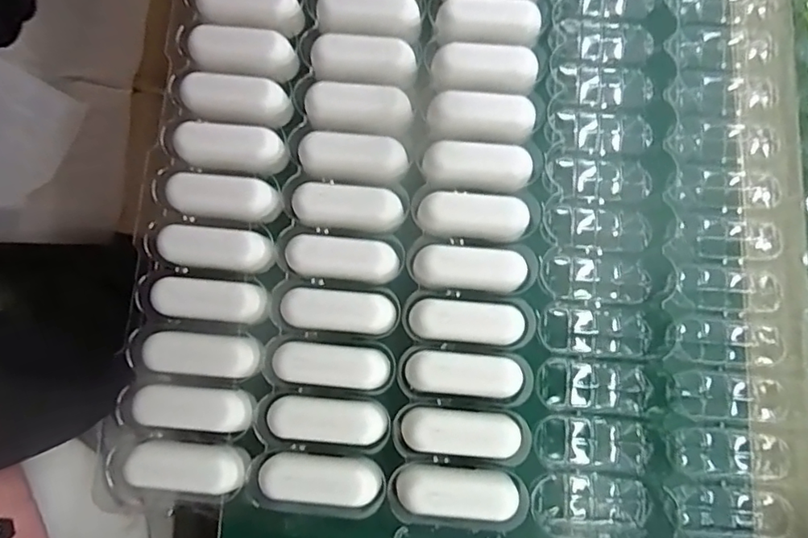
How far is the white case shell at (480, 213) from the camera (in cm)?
31.2
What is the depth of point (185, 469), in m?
0.282
